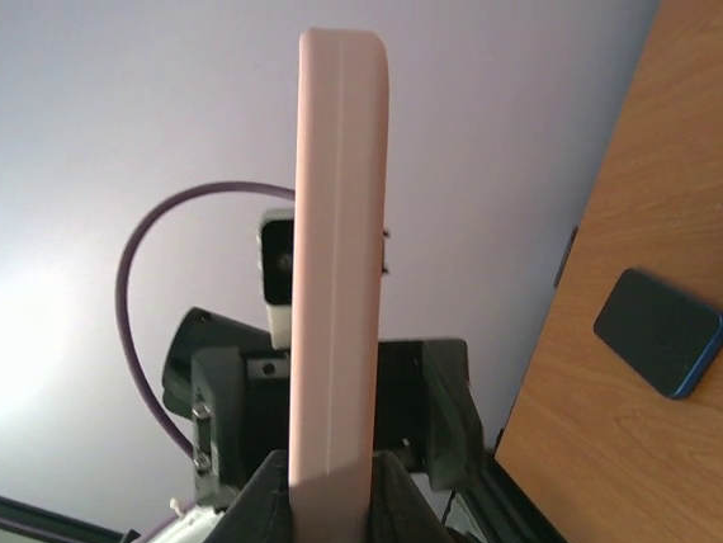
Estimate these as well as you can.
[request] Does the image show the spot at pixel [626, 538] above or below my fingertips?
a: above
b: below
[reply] b
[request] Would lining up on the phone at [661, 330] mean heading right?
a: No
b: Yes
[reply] b
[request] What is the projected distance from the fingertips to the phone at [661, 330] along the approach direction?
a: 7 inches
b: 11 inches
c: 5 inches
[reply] b
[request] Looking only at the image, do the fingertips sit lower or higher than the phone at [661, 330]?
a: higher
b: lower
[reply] b
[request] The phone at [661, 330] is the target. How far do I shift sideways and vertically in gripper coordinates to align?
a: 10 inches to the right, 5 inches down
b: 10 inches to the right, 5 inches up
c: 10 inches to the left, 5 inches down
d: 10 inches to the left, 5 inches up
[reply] a
